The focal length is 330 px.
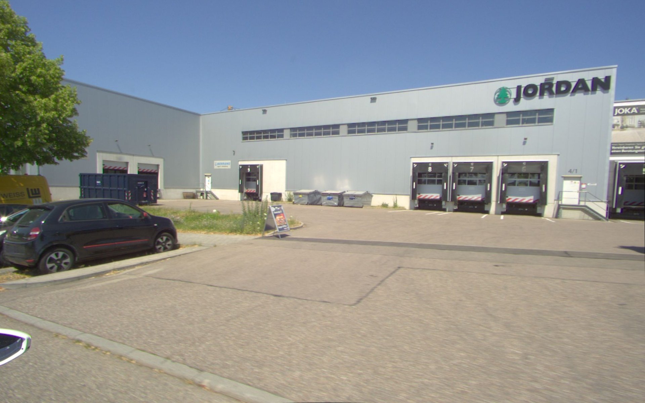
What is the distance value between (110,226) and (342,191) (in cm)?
2588

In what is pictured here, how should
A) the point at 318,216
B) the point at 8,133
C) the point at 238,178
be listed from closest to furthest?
the point at 8,133
the point at 318,216
the point at 238,178

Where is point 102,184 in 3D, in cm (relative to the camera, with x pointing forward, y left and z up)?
(2722, 1820, 182)

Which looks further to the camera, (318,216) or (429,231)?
(318,216)

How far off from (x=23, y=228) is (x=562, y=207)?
31.0 m

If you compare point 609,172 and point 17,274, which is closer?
point 17,274

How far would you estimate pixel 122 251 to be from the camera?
8.22 metres

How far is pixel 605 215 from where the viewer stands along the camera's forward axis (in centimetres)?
2438

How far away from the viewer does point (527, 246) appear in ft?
26.2

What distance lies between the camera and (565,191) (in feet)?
87.3

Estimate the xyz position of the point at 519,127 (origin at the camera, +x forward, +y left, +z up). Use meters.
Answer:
(27.91, -16.60, 6.51)

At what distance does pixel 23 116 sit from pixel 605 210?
34.9 metres

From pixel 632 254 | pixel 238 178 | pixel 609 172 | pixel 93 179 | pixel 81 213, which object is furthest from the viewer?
pixel 238 178

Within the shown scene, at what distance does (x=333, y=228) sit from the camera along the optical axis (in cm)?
1299

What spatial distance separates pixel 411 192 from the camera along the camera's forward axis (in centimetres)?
3244

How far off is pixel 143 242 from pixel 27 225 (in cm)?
235

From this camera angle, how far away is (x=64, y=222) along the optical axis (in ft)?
23.5

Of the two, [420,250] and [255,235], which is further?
[255,235]

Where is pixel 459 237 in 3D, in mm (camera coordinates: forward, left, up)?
(10004, -4125, -868)

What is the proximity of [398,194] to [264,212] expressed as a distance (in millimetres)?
22342

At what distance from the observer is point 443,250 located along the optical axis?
306 inches

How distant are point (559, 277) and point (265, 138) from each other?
125ft

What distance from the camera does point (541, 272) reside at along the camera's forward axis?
225 inches
